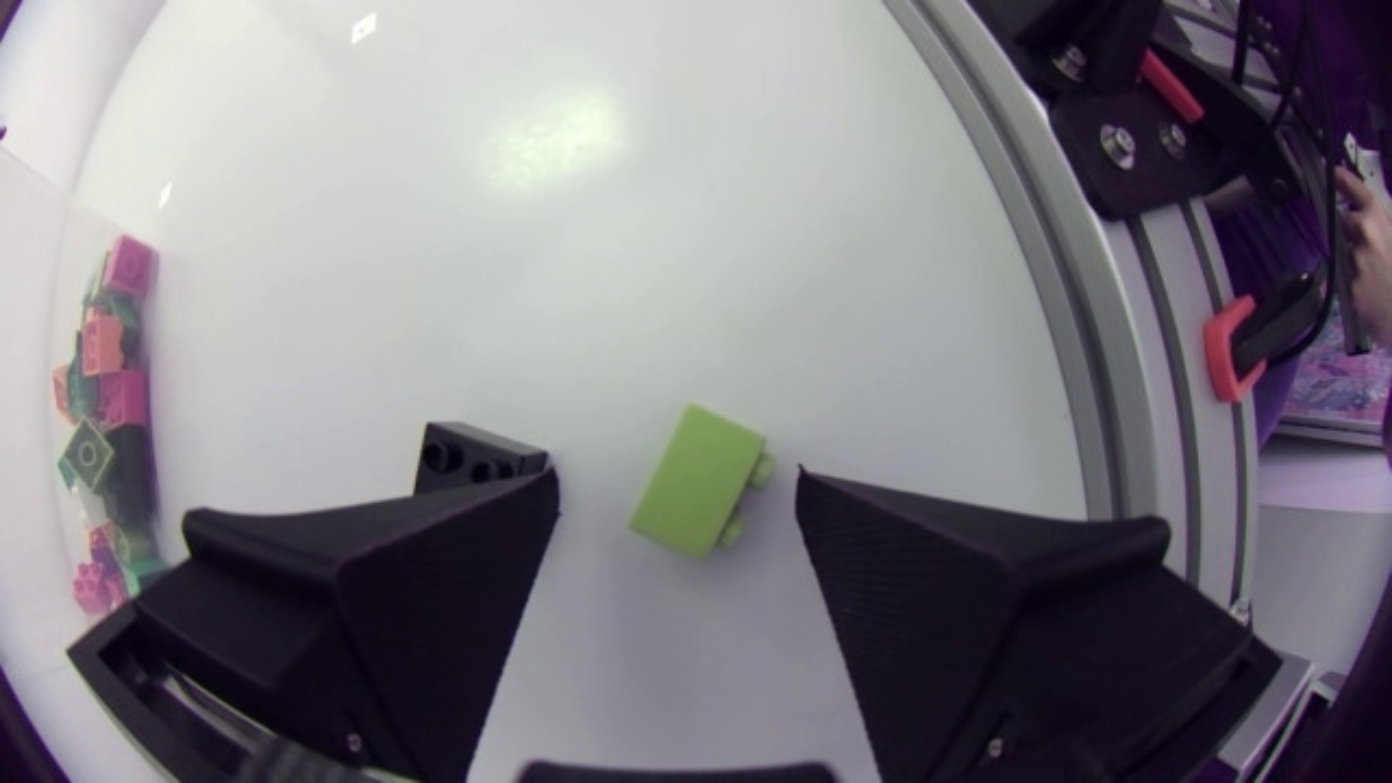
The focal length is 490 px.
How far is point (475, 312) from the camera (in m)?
0.146
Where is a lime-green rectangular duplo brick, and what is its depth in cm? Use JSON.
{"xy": [701, 479], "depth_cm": 10.4}
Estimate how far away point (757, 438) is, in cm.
10.4
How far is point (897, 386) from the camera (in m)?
0.133
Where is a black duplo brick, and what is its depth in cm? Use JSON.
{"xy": [479, 457], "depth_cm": 12.1}
